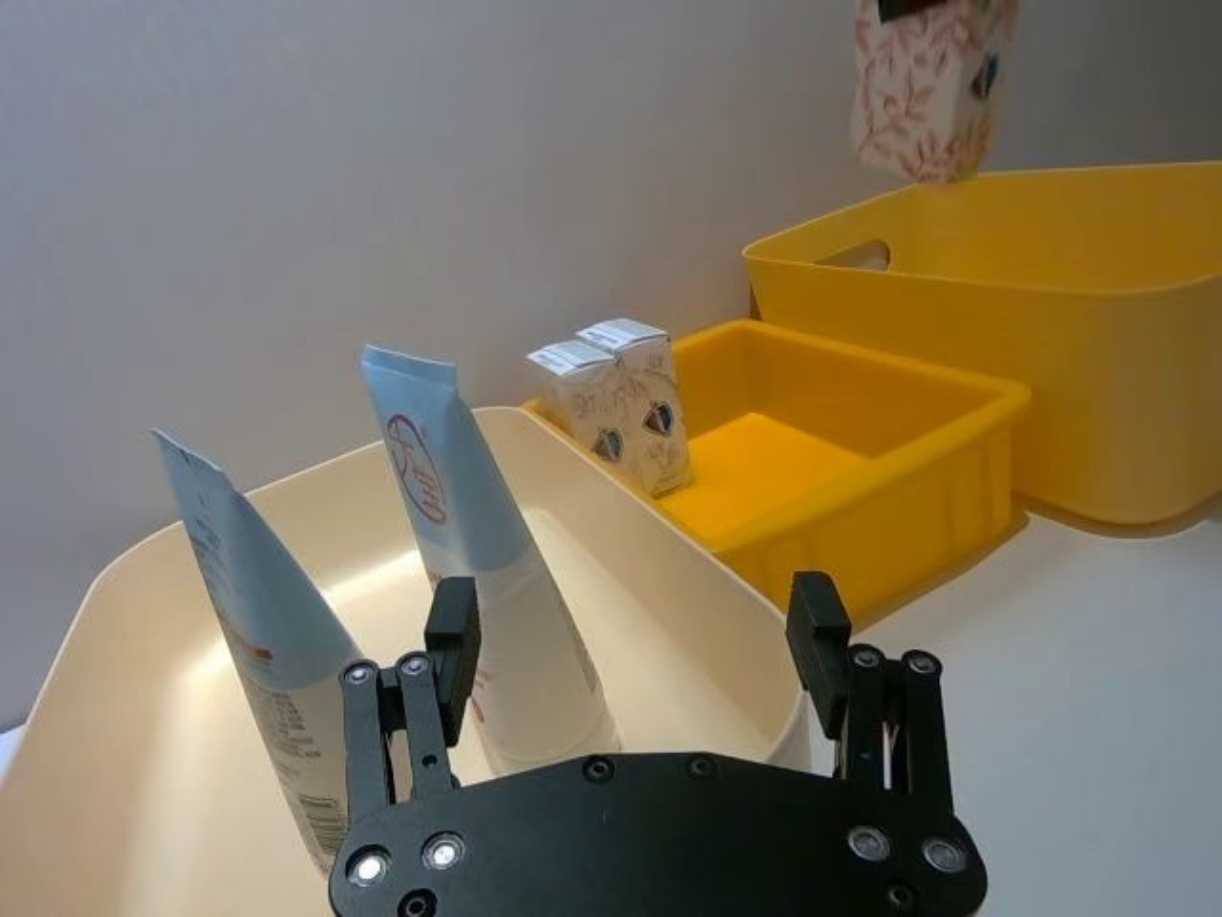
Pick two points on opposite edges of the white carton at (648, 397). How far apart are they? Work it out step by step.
Physical size: about 10.9 cm
Opposite edges: (616, 320), (684, 484)
Apparent size = sqrt((684 - 616)^2 + (484 - 320)^2) = 178 px
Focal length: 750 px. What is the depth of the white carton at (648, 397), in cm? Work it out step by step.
Distance from the camera = focal length * physical size / apparent size = 750 * 10.9 / 178 = 45.9 cm
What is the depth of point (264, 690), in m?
0.207
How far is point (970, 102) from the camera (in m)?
0.318
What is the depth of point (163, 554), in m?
0.423
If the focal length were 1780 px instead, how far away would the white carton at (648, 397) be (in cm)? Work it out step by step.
Distance from the camera = focal length * physical size / apparent size = 1780 * 10.9 / 178 = 109.0 cm
